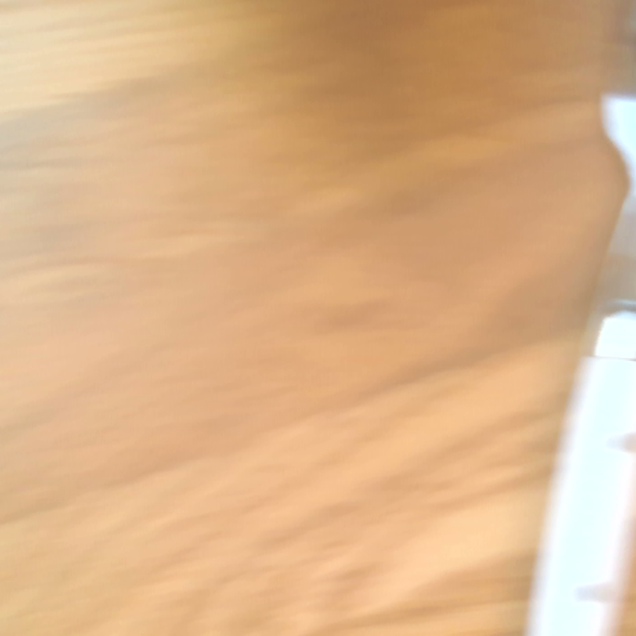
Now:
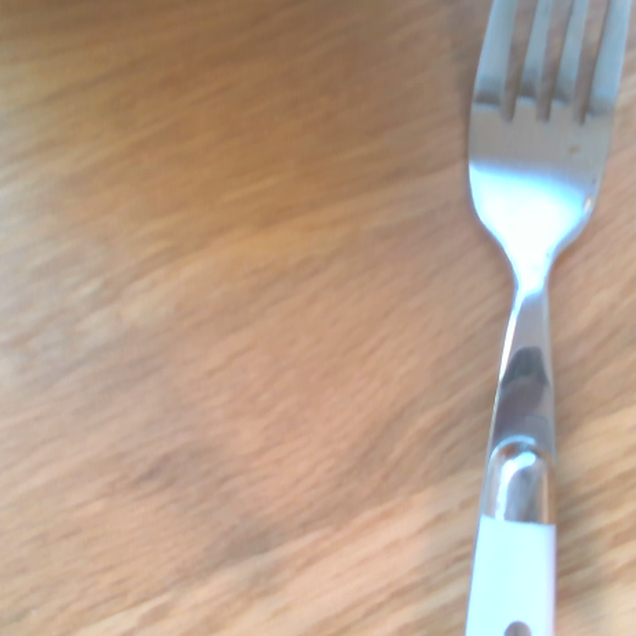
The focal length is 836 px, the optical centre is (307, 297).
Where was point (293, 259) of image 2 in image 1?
[459, 155]
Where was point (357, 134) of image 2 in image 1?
[520, 63]
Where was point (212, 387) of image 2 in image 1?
[385, 248]
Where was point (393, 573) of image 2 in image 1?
[509, 403]
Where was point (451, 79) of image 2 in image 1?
[598, 27]
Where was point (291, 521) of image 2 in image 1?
[435, 357]
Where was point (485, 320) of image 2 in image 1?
[603, 218]
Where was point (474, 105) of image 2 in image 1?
[615, 50]
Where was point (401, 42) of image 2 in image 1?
out of view
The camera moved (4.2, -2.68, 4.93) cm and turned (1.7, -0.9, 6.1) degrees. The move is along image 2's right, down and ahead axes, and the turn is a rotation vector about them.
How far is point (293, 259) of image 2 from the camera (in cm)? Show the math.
In image 1: (459, 155)
Lens distortion: small
Without the rotation = (459, 155) rotated by (-1.7, 0.9, -6.1) degrees = (457, 164)
Disparity in x = 457 - 293 = 164 px
Pixels from centre = 457 - 307 = 150 px
Depth = (focal length * move right - pixels from centre * move ahead) / disparity = (836 * 4.2 - 150 * 4.93) / 164 = (3511.2 - 739.5) / 164 = 2771.7 / 164 = 16.9 cm
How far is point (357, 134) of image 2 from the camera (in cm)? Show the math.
In image 1: (520, 63)
Lens distortion: small
Without the rotation = (520, 63) rotated by (-1.7, 0.9, -6.1) degrees = (508, 67)
Disparity in x = 508 - 357 = 151 px
Pixels from centre = 508 - 307 = 201 px
Depth = (focal length * move right - pixels from centre * move ahead) / disparity = (836 * 4.2 - 201 * 4.93) / 151 = (3511.2 - 990.93) / 151 = 2520.27 / 151 = 16.7 cm
